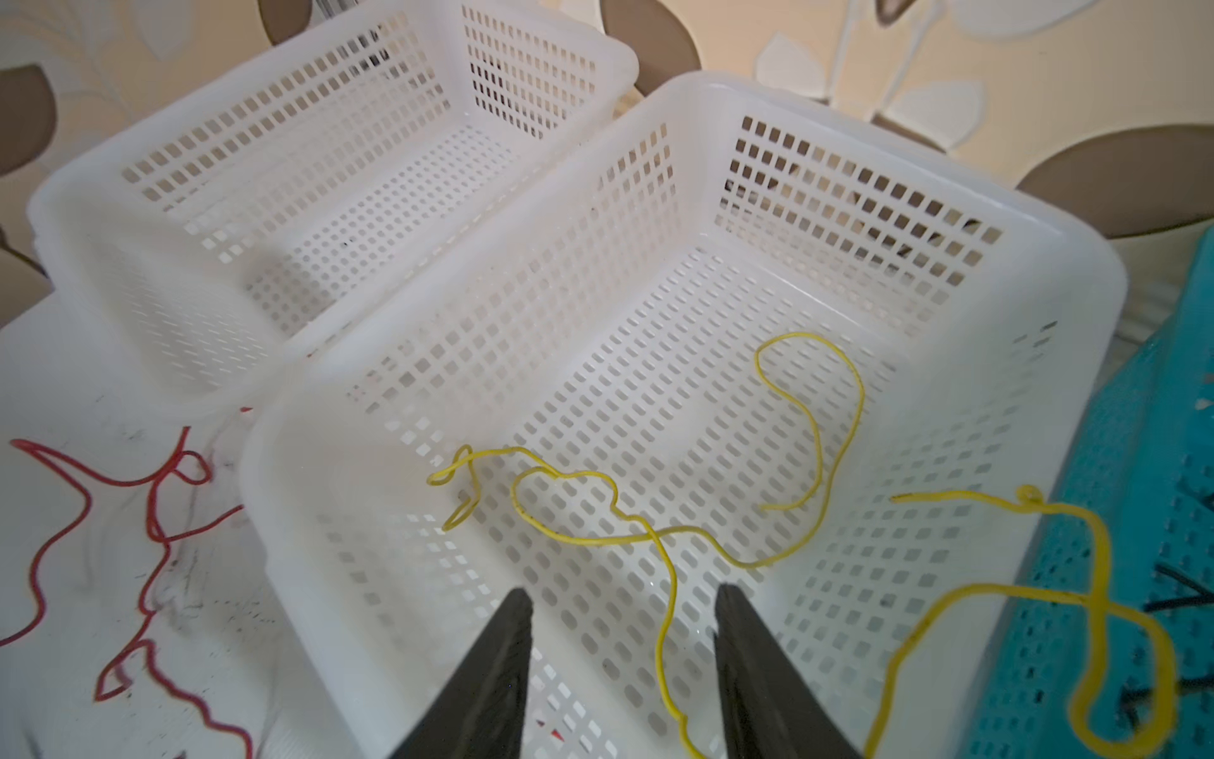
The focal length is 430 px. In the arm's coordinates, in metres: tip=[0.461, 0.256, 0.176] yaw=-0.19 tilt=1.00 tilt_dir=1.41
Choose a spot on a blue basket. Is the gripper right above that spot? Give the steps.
Blue basket: at (1123, 441)
Going straight down, the gripper lands at: (629, 627)
Gap right in the picture ≈ 0.238 m
Gap up in the picture ≈ 0.070 m
Picture right, in the arm's axes = (cos(yaw), sin(yaw)) = (cos(-0.19), sin(-0.19)) = (0.982, -0.189)
Picture up, in the arm's axes = (-sin(yaw), cos(yaw)) = (0.189, 0.982)
Move = gap right · picture right + gap up · picture up = 0.238 · (0.982, -0.189) + 0.070 · (0.189, 0.982) = (0.247, 0.024) m
Goal = tip + move = (0.461, 0.256) + (0.247, 0.024) = (0.708, 0.280) m
Length of the move = √(0.247² + 0.024²) = 0.248 m
Lined up (within 0.02 m)? 0.248 ≥ 0.02, so no
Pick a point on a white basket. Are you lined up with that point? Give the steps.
White basket: at (743, 217)
Going straight down, the gripper lands at: (629, 627)
Gap right in the picture ≈ 0.090 m
Gap up in the picture ≈ 0.251 m
Picture right, in the arm's axes = (cos(yaw), sin(yaw)) = (cos(-0.19), sin(-0.19)) = (0.982, -0.189)
Picture up, in the arm's axes = (-sin(yaw), cos(yaw)) = (0.189, 0.982)
Move = gap right · picture right + gap up · picture up = 0.090 · (0.982, -0.189) + 0.251 · (0.189, 0.982) = (0.136, 0.229) m
Goal = tip + move = (0.461, 0.256) + (0.136, 0.229) = (0.597, 0.485) m
Length of the move = √(0.136² + 0.229²) = 0.266 m
Lined up (within 0.02 m)? 0.266 ≥ 0.02, so no
